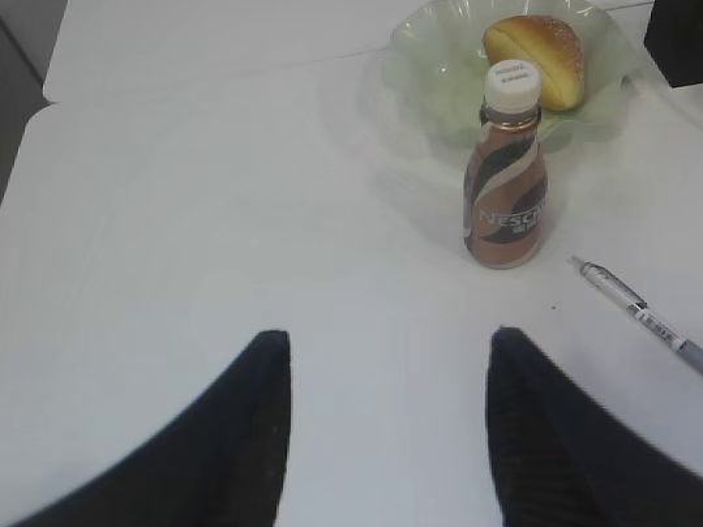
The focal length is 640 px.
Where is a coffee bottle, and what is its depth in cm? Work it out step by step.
Location: (504, 191)
Opposite edges: (469, 163), (543, 165)
Apparent size = √((543 − 469)² + (165 − 163)²) = 74 px
Physical size ≈ 4.7 cm
Depth = focal length × physical size / apparent size = 640 × 4.7 / 74 = 40.6 cm
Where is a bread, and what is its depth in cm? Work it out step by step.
Location: (545, 41)
Opposite edges: (501, 21), (583, 87)
Apparent size = √((583 − 501)² + (87 − 21)²) = 105 px
Physical size ≈ 9.8 cm
Depth = focal length × physical size / apparent size = 640 × 9.8 / 105 = 59.7 cm
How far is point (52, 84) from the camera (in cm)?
69.1
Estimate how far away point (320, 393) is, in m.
0.432
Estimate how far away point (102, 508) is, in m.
0.066
